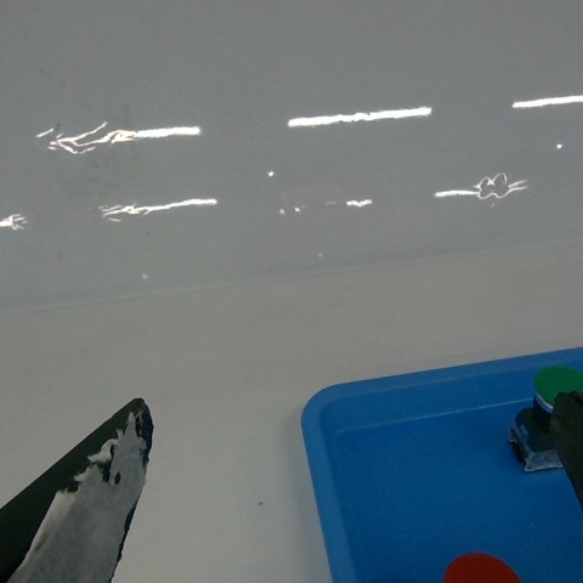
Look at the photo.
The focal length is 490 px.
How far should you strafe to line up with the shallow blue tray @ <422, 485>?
right 6.7 centimetres
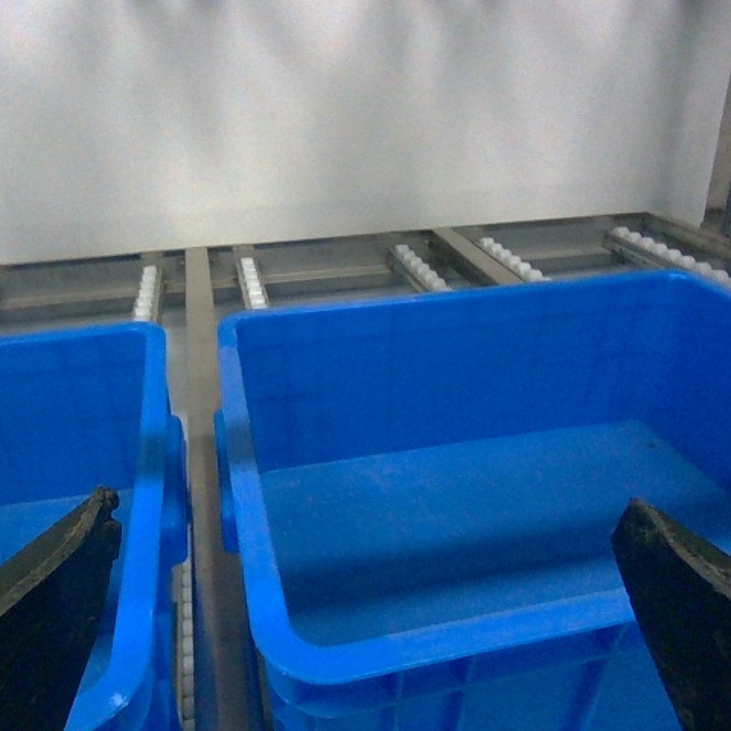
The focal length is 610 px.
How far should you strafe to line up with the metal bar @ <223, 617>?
left 6.9 centimetres
